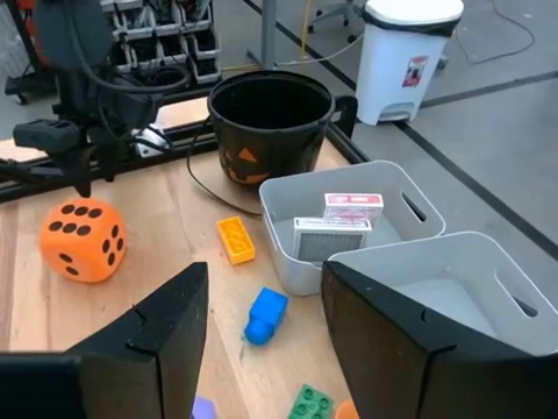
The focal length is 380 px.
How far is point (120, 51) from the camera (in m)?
2.045
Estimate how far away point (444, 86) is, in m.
2.470
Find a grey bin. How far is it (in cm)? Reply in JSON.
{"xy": [291, 193], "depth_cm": 50.5}
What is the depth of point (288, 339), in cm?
42.1
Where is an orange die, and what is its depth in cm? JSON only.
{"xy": [84, 233], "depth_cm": 43.8}
